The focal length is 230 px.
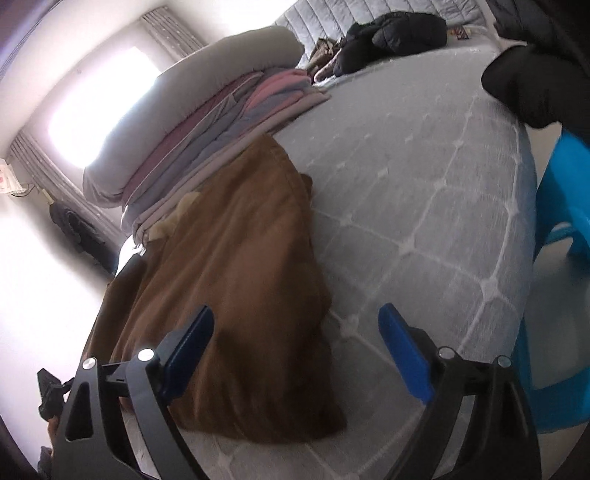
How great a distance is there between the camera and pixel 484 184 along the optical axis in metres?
0.138

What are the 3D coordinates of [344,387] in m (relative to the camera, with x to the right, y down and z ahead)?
(0.030, 0.088, 0.120)

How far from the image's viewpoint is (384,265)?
6.35 inches

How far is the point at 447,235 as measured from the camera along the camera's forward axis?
14.0 cm

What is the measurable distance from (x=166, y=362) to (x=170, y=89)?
2.497 feet

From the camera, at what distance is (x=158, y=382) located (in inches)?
2.38

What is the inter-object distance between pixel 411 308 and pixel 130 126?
843 millimetres

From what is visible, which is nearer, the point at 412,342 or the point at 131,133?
the point at 412,342

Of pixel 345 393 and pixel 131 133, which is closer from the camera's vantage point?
pixel 345 393

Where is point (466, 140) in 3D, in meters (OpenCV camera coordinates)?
(0.188, -0.117, 0.177)

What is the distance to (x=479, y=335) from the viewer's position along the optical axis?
0.090 meters

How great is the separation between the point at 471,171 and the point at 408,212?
3.15 inches

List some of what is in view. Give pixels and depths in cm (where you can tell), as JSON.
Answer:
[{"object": "blue plastic stool", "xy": [566, 180]}, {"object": "dark jacket", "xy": [391, 37]}, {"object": "bed cover", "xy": [424, 192], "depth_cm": 17.7}]

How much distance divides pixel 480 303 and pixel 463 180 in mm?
116

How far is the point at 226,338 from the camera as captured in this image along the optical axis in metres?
0.126

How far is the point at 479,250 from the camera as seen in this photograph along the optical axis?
0.383 ft

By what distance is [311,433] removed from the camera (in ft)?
0.330

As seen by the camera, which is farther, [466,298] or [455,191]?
[455,191]
